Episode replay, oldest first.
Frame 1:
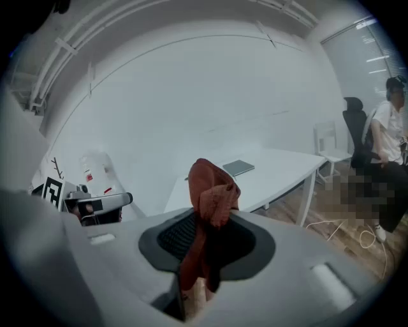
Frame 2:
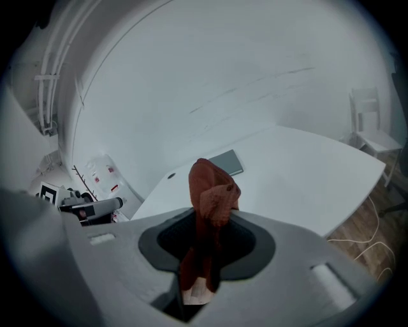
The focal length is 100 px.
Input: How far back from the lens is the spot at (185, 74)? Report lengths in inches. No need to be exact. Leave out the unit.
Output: 20
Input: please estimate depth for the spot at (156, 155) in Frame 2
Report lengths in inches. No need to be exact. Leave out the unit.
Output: 31
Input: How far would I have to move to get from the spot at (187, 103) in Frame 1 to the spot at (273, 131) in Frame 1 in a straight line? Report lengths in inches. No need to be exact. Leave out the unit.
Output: 38
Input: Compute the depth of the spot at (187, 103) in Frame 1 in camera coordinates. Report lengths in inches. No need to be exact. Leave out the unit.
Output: 32
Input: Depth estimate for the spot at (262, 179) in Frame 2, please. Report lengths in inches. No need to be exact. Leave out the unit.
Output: 10
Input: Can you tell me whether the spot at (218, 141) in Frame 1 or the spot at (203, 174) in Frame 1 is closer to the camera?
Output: spot at (203, 174) in Frame 1
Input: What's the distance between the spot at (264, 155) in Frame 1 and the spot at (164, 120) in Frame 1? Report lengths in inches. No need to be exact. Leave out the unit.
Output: 37
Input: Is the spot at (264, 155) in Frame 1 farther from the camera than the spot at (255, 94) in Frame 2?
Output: yes
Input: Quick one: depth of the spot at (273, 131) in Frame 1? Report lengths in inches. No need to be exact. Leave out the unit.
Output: 37
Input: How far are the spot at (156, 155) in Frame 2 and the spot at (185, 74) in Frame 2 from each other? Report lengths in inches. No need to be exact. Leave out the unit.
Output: 27
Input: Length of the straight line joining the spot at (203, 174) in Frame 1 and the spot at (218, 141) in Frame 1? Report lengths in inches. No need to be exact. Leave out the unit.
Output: 32
